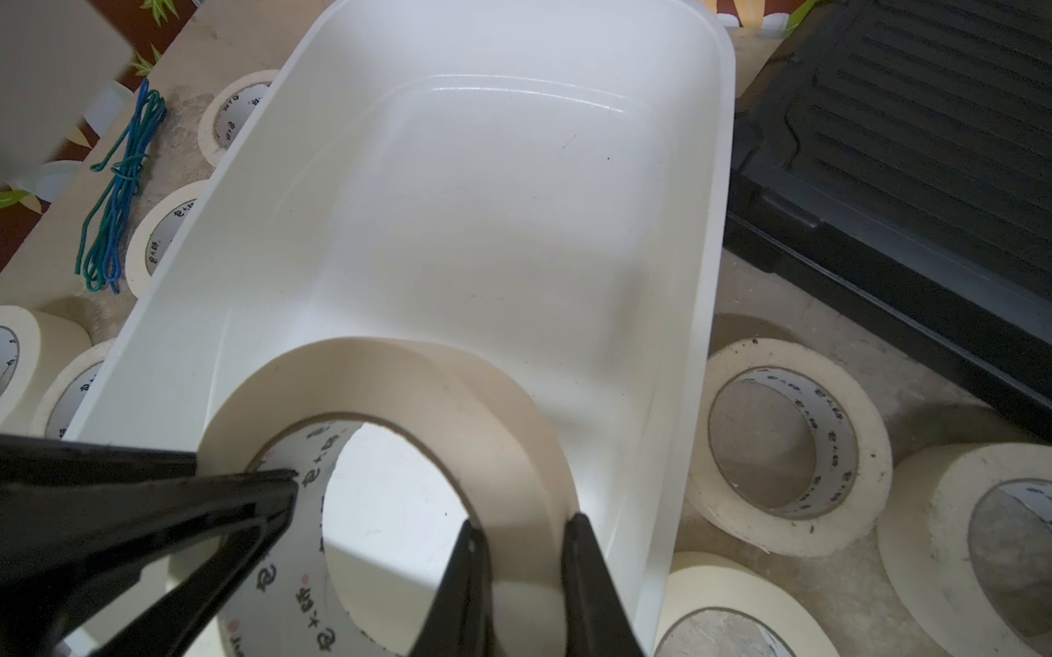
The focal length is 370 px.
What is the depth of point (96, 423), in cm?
21.2
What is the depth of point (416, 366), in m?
0.086
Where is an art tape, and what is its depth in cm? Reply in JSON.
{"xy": [224, 117], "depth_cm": 36.5}
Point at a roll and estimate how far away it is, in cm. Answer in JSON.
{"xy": [830, 516], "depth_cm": 20.3}
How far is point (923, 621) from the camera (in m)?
0.208
